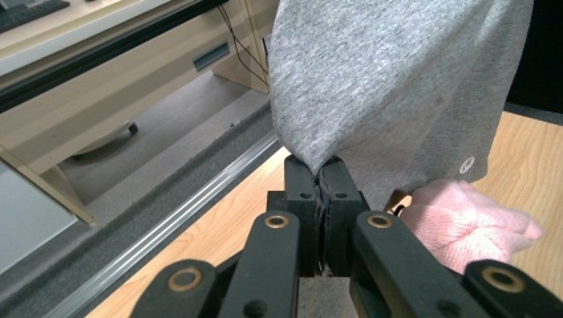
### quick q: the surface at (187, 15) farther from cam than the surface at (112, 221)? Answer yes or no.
no

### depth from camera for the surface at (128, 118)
1.24 m

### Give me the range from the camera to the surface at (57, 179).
1.31 m

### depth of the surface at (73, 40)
0.96 m

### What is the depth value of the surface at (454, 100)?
0.16 m

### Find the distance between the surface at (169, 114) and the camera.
1.79 m

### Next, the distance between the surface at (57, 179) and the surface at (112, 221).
0.34 m

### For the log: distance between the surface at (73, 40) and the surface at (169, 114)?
0.83 m

